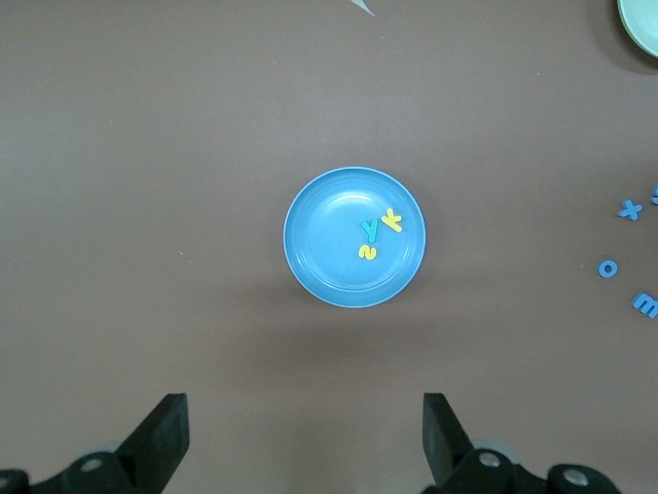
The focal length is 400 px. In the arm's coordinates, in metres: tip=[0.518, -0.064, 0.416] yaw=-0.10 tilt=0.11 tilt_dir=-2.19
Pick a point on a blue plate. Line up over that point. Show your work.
Blue plate: at (353, 252)
Going straight down, the gripper lands at: (341, 240)
Gap right in the picture ≈ 0.017 m
Gap up in the picture ≈ -0.017 m
Picture right, in the arm's axes = (cos(yaw), sin(yaw)) = (cos(-0.10), sin(-0.10)) = (0.995, -0.100)
Picture up, in the arm's axes = (-sin(yaw), cos(yaw)) = (0.100, 0.995)
Move = gap right * picture right + gap up * picture up = 0.017 * (0.995, -0.100) + (-0.017) * (0.100, 0.995) = (0.015, -0.019) m
Target = tip + move = (0.518, -0.064) + (0.015, -0.019) = (0.533, -0.083) m
Length of the move = sqrt(0.015^2 + (-0.019)^2) = 0.024 m
Lined up already (within 0.02 m)? 0.024 >= 0.02, so no
